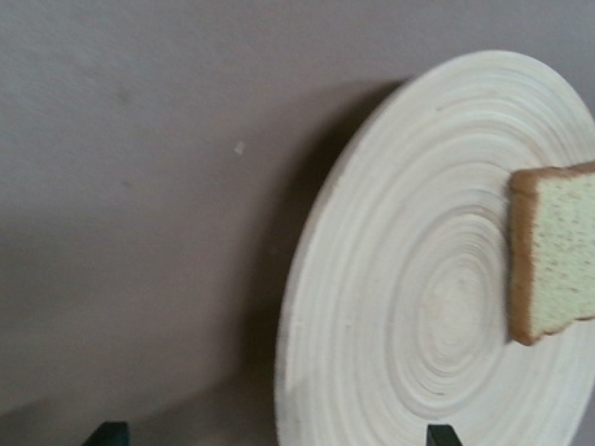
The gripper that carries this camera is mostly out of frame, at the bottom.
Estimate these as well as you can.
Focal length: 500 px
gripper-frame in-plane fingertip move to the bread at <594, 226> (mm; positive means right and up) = 193, 60
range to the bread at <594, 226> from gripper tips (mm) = 261
